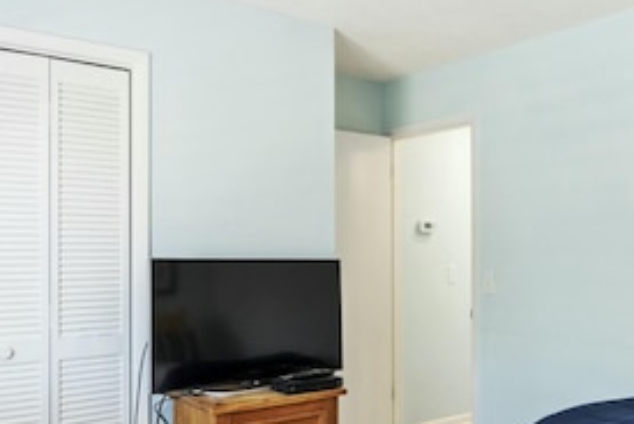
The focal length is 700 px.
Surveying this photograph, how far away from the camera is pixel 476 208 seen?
4018mm

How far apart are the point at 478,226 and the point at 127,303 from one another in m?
1.99

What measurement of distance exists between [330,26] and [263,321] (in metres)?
1.55

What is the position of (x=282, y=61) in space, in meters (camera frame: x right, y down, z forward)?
(-0.15, -0.71, 3.50)

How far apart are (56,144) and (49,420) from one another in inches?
42.7

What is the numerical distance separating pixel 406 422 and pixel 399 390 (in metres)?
0.26

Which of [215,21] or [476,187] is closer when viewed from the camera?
[215,21]

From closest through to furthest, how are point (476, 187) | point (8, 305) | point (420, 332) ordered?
point (8, 305) → point (476, 187) → point (420, 332)

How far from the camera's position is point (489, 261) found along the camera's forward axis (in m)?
3.92

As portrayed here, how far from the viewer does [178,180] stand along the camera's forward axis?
10.4 ft

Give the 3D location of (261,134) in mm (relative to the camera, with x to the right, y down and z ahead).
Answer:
(-243, -352, 3421)

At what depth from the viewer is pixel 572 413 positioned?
2.46 metres

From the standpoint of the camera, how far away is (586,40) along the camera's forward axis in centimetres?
345

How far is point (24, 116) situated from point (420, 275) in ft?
9.11

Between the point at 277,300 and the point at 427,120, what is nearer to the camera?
the point at 277,300

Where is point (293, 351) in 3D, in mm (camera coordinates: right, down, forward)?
(-93, 622, 3107)

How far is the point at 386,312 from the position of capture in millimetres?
4606

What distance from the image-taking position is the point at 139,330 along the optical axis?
3063 millimetres

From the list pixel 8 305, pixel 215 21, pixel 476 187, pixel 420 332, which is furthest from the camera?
pixel 420 332

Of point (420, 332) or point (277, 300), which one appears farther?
point (420, 332)

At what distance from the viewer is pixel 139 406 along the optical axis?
9.93 ft

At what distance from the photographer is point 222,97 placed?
131 inches

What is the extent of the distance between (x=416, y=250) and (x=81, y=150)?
247 cm
